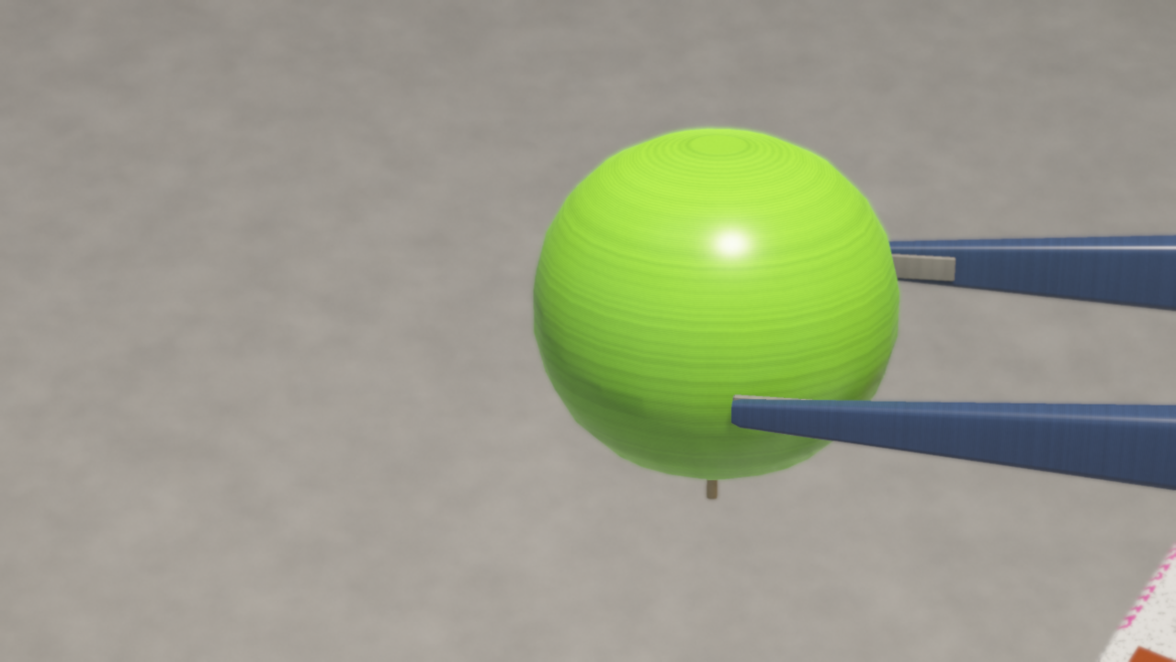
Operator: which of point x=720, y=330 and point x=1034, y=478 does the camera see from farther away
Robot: point x=1034, y=478
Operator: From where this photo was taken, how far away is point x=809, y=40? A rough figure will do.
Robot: 2.9 m
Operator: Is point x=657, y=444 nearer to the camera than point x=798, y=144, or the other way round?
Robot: point x=657, y=444
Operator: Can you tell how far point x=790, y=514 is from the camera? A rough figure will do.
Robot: 2.2 m
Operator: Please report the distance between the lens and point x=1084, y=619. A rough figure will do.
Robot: 2.1 m
